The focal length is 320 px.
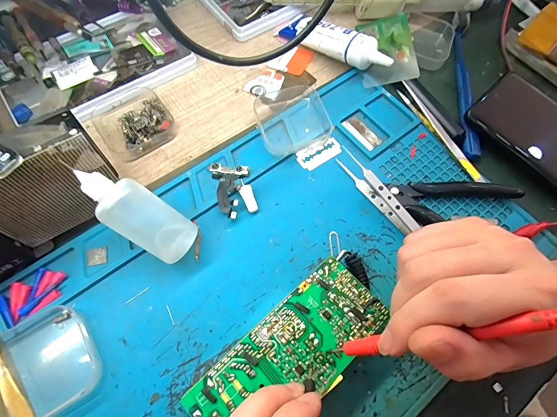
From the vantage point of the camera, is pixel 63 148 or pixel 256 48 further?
pixel 256 48

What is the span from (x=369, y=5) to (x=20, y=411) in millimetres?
458

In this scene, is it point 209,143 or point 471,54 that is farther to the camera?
point 471,54

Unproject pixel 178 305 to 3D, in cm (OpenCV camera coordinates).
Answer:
(-7.4, 7.2, 23.9)

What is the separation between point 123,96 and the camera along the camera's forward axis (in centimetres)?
30.6

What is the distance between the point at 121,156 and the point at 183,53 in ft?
0.455

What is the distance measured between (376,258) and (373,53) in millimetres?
196

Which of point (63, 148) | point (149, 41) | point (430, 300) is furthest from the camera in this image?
point (149, 41)

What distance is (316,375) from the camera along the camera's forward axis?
0.199m

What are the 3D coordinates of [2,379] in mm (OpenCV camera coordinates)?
(-182, 113, 213)

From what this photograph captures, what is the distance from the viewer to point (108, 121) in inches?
12.11

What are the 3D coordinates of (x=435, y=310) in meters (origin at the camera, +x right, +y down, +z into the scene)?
(0.070, 0.046, 0.144)

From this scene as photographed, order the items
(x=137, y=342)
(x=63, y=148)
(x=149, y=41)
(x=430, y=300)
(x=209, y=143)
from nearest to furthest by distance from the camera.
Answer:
(x=430, y=300)
(x=63, y=148)
(x=137, y=342)
(x=209, y=143)
(x=149, y=41)

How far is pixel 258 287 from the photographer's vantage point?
24.6cm

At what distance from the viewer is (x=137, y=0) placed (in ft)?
1.143

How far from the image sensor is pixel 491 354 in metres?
0.145

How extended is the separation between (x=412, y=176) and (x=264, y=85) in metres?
0.171

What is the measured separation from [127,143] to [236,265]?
154 millimetres

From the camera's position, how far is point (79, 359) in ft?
0.726

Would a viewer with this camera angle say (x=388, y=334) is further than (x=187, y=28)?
No

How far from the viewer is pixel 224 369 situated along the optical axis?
20.2 centimetres

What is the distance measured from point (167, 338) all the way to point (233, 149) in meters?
0.163

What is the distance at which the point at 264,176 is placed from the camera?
0.284m
